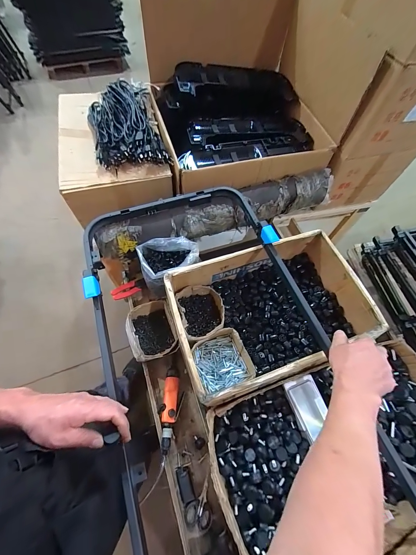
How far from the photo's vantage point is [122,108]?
0.786m

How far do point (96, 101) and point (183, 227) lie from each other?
59.7 cm

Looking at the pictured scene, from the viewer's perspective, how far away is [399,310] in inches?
55.62

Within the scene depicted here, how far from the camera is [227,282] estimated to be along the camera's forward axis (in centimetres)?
81.2

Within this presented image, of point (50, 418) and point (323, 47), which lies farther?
point (323, 47)

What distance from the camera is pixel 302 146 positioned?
36.43 inches

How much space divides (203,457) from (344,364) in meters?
0.491

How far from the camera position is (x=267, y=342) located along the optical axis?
2.363 ft

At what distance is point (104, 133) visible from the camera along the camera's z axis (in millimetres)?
809

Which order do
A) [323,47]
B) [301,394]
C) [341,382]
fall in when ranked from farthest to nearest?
1. [323,47]
2. [301,394]
3. [341,382]

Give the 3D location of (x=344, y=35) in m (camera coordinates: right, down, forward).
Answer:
(0.438, -0.774, 0.758)

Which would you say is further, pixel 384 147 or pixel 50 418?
pixel 384 147

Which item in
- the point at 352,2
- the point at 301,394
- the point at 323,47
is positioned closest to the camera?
the point at 301,394

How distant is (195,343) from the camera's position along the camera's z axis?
26.37 inches

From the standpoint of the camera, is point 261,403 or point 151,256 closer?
point 261,403

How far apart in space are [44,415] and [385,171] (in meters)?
1.273

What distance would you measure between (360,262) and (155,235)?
1466 millimetres

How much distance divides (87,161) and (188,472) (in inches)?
38.17

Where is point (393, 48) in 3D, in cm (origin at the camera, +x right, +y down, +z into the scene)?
(47.3, -58.3, 60.3)

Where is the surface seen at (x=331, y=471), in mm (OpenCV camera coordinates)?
(135, 212, 259)

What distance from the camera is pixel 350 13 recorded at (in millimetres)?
703

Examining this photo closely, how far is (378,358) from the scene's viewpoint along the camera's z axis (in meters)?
0.404

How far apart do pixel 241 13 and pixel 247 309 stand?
44.19 inches
